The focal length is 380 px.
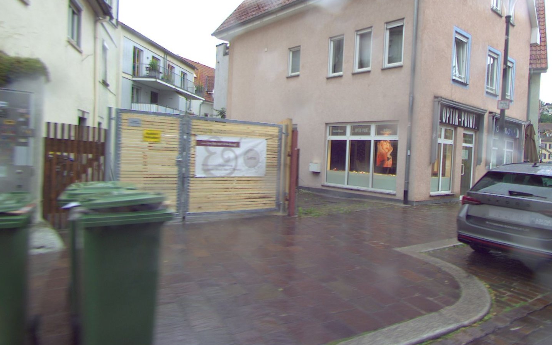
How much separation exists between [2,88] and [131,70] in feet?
103

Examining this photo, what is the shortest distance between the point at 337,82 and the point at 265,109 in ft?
12.8

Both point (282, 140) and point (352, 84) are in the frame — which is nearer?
point (282, 140)

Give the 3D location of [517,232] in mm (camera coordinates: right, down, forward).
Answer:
(3076, 734, 4606)

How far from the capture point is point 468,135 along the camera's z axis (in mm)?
12584

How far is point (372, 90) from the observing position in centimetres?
1114

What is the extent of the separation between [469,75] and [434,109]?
278 centimetres

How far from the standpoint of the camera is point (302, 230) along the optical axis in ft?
44.6

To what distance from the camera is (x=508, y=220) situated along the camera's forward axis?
4.70m

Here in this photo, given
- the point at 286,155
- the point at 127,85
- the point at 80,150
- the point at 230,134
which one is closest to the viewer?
the point at 80,150

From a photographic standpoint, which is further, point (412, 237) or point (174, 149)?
point (412, 237)

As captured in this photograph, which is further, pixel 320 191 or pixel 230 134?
pixel 320 191

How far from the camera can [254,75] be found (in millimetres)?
15962

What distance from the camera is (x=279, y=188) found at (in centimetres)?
827

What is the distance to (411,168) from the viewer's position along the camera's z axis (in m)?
10.1

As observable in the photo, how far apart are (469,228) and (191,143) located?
4881mm

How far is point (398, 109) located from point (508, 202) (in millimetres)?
6070

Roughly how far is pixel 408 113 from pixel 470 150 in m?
3.95

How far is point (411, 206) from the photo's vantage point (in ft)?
32.5

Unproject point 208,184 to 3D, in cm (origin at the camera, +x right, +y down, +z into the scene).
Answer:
(-128, 22, 744)

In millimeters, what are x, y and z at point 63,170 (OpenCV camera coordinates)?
(-3180, -39, 6035)

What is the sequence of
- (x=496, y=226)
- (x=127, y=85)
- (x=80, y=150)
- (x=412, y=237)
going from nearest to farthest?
1. (x=496, y=226)
2. (x=80, y=150)
3. (x=412, y=237)
4. (x=127, y=85)

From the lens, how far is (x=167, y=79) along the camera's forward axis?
31026mm
